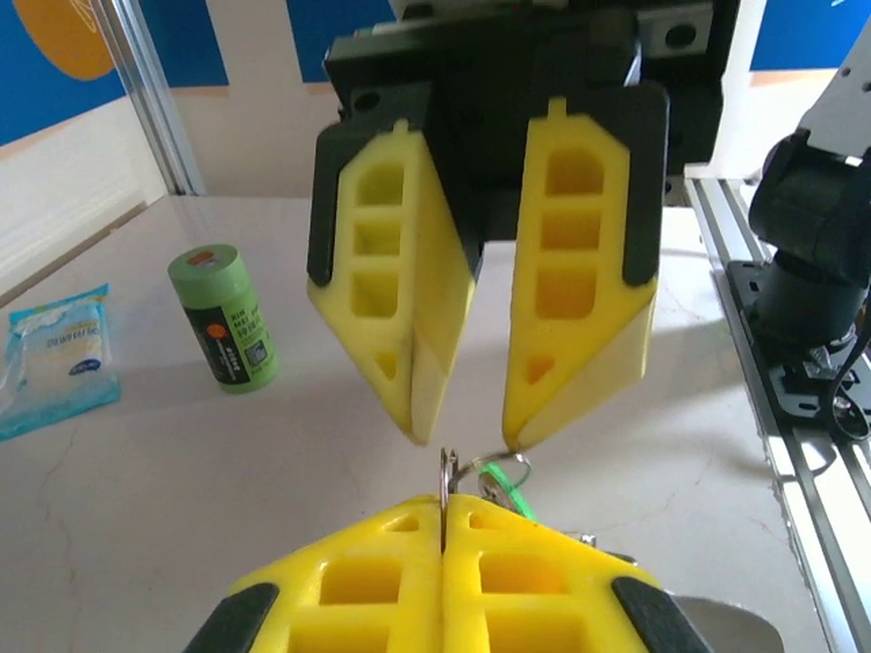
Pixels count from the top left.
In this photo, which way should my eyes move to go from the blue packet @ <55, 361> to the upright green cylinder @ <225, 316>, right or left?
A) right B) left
A)

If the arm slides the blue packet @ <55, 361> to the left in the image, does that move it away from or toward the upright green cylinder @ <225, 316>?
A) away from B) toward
A)

